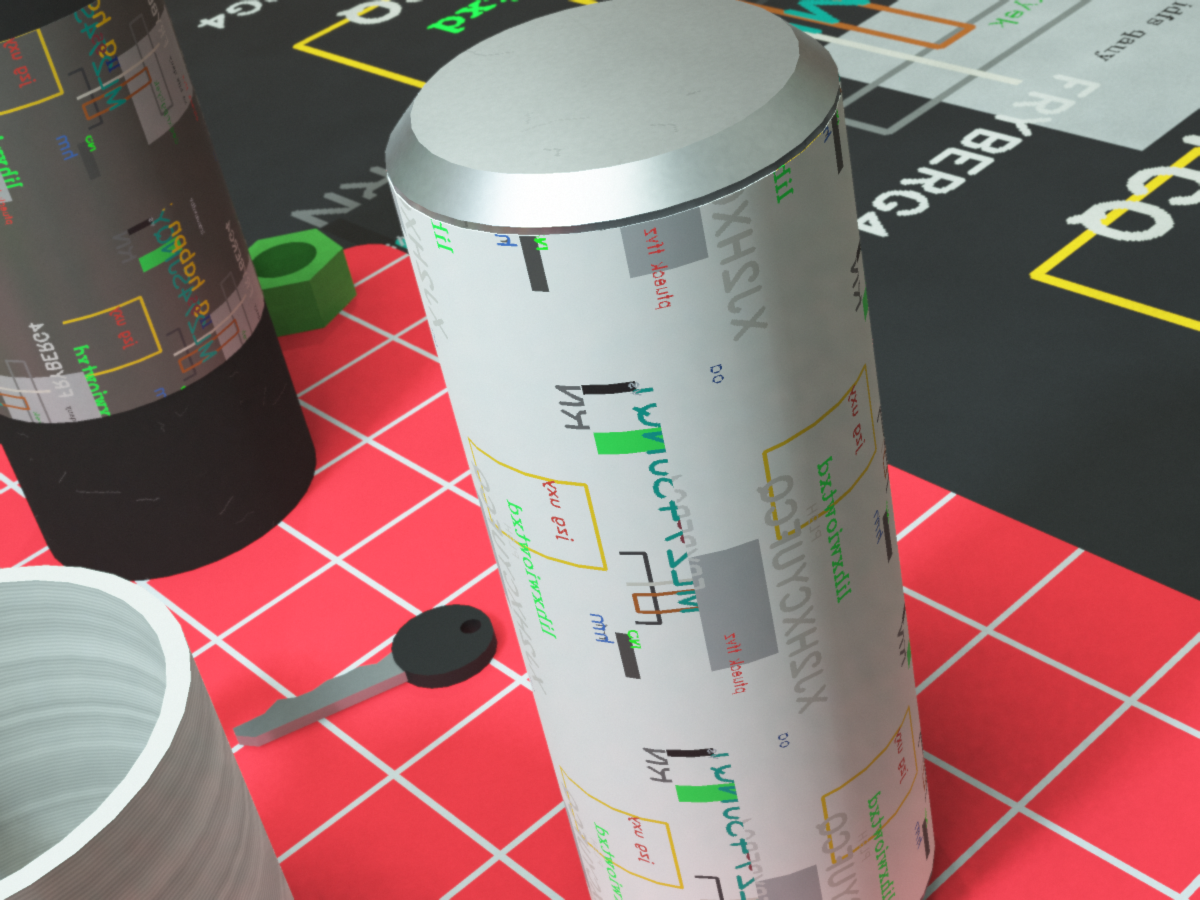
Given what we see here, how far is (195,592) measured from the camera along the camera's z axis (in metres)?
0.378

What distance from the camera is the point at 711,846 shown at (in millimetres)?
251

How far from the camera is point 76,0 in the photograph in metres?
0.324

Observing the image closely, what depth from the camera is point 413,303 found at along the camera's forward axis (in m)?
0.456

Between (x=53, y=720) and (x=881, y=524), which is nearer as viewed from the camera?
(x=881, y=524)

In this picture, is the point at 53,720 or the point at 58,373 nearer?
the point at 53,720

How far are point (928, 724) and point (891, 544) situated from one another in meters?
0.075

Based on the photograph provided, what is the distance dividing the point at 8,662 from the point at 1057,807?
15.7 cm

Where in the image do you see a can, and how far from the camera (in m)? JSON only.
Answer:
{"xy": [678, 441], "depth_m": 0.213}

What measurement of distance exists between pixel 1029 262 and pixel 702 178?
0.239 metres

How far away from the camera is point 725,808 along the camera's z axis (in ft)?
0.809

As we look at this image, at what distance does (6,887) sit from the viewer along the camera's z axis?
0.679 feet

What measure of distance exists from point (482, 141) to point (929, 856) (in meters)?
0.132

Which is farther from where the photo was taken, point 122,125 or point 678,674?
point 122,125

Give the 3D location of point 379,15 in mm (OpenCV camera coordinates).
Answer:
(-72, -141, 615)

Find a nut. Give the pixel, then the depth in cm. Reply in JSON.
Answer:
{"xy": [302, 280], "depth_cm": 44.7}

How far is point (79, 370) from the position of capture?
0.355 meters

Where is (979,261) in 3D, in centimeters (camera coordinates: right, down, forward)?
(8.5, -4.2, 42.5)

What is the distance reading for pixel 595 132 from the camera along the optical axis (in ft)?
0.672
